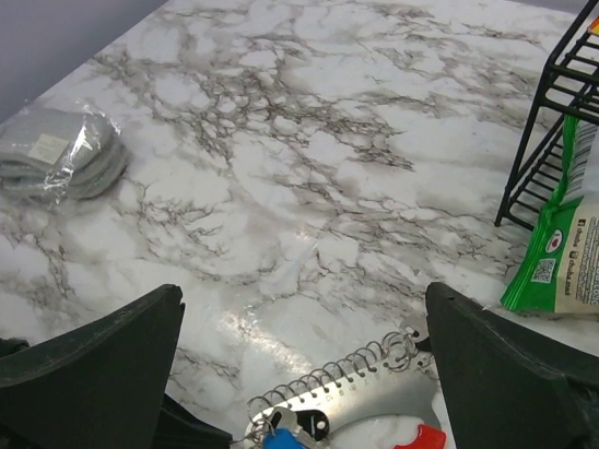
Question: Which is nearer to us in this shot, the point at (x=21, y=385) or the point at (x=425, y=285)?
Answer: the point at (x=21, y=385)

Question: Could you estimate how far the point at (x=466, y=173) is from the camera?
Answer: 426 millimeters

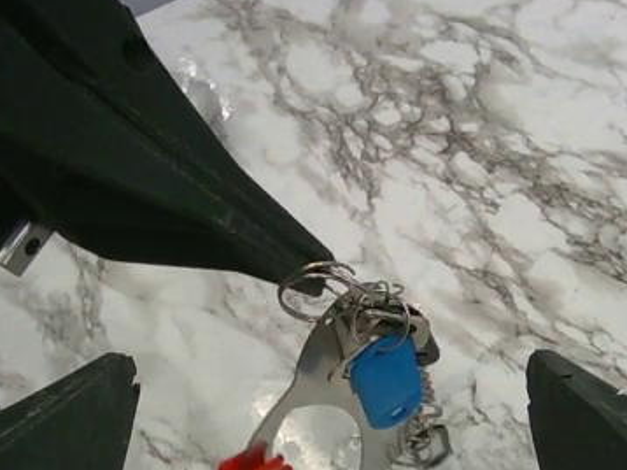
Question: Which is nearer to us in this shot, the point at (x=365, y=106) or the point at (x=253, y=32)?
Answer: the point at (x=365, y=106)

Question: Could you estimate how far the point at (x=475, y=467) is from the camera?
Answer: 376 millimeters

